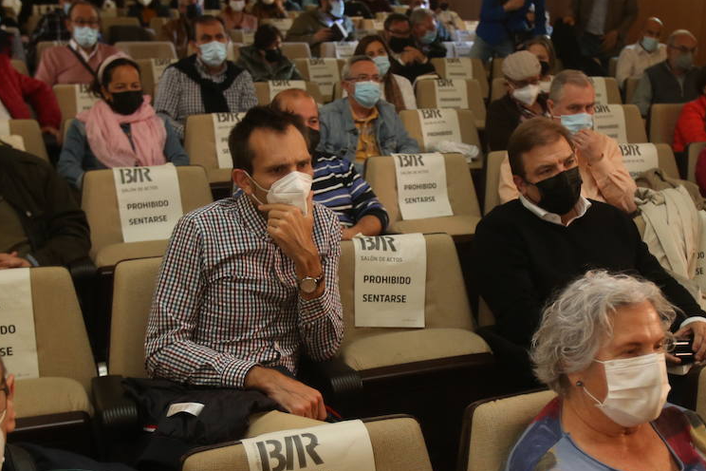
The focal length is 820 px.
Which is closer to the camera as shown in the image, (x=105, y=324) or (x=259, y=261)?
(x=259, y=261)

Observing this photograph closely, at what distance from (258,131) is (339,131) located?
207 centimetres

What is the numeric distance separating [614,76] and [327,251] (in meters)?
6.27

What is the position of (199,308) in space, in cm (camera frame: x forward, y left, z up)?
(218, 39, -19)

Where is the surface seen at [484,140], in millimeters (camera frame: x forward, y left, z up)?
(5318, -854, 614)

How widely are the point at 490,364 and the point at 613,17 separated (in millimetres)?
5630

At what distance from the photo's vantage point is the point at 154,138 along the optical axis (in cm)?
422

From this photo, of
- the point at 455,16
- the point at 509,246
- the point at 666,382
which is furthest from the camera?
the point at 455,16

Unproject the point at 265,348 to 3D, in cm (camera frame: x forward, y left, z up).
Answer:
(221, 23, -30)

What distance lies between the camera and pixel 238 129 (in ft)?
7.60

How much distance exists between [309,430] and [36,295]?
1062 mm

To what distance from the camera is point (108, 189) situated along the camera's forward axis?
10.7 feet

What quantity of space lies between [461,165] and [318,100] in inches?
92.2

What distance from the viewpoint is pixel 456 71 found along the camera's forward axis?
6.72 meters

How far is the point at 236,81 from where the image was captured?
16.2 ft

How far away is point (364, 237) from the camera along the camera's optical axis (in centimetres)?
262

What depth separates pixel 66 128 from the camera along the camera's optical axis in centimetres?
436

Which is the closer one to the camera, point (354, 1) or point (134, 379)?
point (134, 379)

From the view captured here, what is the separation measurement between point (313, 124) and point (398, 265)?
1294mm

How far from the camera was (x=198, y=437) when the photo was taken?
190 cm

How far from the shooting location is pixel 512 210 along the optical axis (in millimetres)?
2549

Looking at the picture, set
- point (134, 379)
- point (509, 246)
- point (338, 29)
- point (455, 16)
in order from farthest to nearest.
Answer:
point (455, 16) → point (338, 29) → point (509, 246) → point (134, 379)

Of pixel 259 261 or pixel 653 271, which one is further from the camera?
pixel 653 271
